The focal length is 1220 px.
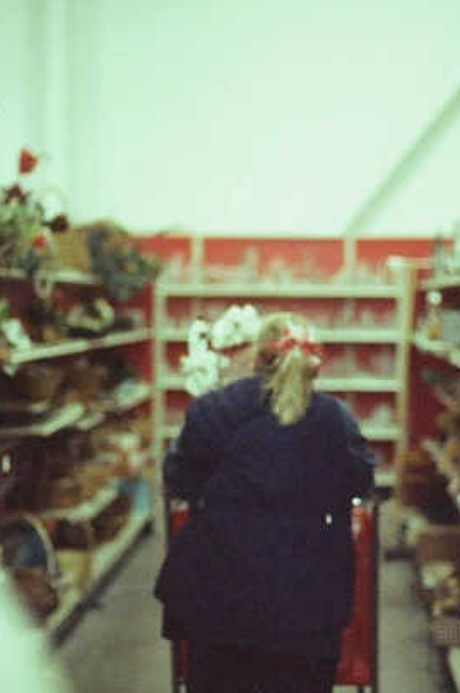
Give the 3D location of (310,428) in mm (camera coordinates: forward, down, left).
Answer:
(3515, 237, -233)

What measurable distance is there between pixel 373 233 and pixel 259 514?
721 cm

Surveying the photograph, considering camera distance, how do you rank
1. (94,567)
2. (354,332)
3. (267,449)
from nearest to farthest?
1. (267,449)
2. (94,567)
3. (354,332)

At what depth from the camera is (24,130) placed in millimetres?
10141

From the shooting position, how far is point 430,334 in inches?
315

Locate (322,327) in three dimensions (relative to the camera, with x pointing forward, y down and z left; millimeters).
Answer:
(9799, -151, -745)

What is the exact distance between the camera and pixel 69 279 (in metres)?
7.18

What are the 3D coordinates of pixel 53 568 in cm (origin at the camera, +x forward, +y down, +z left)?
(598, 109, 86)

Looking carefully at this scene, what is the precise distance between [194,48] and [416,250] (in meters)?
2.55

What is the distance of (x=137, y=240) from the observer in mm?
10003

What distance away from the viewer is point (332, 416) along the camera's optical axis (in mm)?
3555

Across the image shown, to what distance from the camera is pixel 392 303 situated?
9973mm

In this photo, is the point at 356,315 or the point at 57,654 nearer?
the point at 57,654

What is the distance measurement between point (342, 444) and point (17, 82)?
725cm

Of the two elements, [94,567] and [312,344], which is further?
[94,567]

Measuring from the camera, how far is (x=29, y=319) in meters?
6.53

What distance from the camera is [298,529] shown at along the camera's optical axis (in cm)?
348

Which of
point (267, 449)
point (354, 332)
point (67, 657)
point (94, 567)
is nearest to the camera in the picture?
point (267, 449)

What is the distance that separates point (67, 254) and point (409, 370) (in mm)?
3229

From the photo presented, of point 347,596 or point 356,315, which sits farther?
point 356,315

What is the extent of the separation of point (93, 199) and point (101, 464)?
3.48m

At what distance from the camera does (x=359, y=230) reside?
1051 cm

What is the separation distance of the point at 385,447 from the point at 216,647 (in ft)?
21.6
